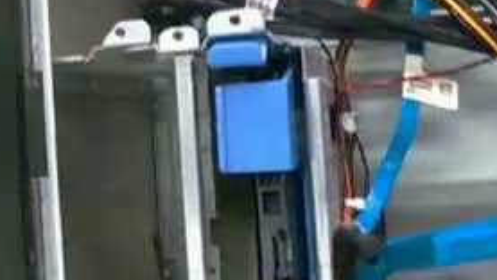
Judging by the image, how wide do you think the blue plastic block at (255, 135) is?
Options: 4.9 centimetres | 1.1 centimetres | 2.3 centimetres | 10.5 centimetres
2.3 centimetres
How far is the blue plastic block at (255, 135) from me, looking through this camera?
Options: 74.4 centimetres | 21.1 centimetres | 139.8 centimetres | 39.6 centimetres
21.1 centimetres
